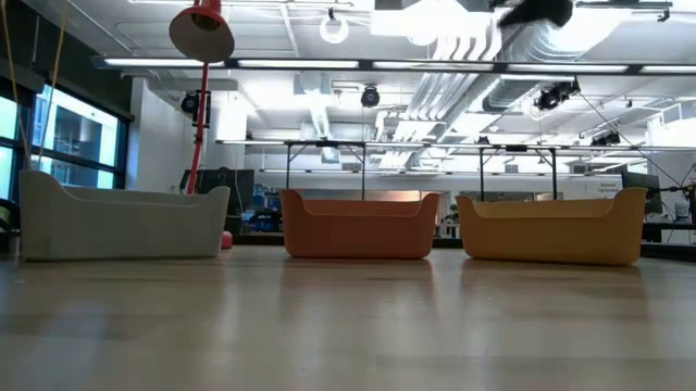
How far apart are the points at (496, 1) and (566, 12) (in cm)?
12.2
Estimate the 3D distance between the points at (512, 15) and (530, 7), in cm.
2.4
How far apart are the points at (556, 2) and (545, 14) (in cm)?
4.7
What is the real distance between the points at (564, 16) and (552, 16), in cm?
2.7
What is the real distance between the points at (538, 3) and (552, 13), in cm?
2.4
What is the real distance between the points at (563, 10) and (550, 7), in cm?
2.8
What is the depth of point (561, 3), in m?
0.517
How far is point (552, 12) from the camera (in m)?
0.499
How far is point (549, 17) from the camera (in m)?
0.510
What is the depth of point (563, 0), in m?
0.510
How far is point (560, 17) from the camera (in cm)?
51.7
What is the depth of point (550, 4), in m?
0.507
